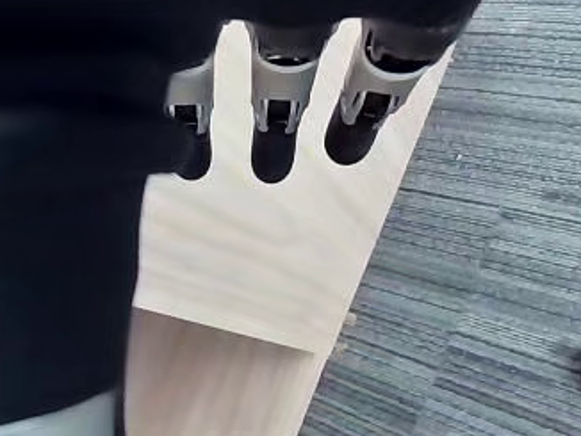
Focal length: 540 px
Looking at the spot at pixel (384, 397) and the spot at pixel (148, 134), what sits nearer the lens is the spot at pixel (148, 134).
Comparing the spot at pixel (376, 40) and the spot at pixel (122, 435), the more distant object is the spot at pixel (376, 40).
Between the spot at pixel (521, 266) and the spot at pixel (159, 105), the object deeper in the scene is the spot at pixel (521, 266).
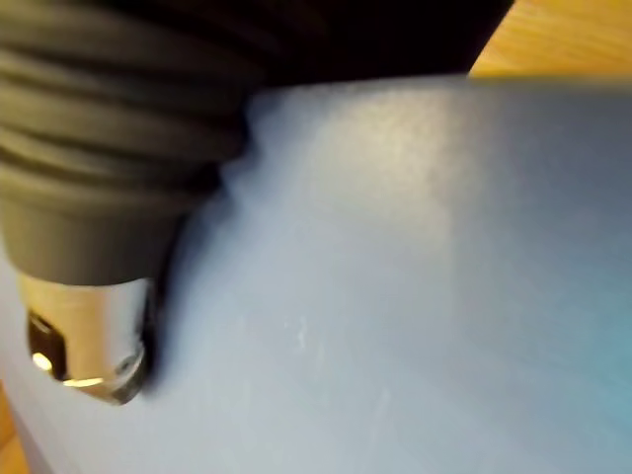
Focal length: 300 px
Looking at the spot at pixel (55, 181) and the spot at pixel (153, 291), what sits nearer the lens is the spot at pixel (55, 181).
Comparing the spot at pixel (68, 376) and the spot at pixel (34, 257), the more distant object is the spot at pixel (68, 376).
Between the spot at pixel (118, 367) and the spot at pixel (564, 383), the object deeper in the scene is the spot at pixel (118, 367).
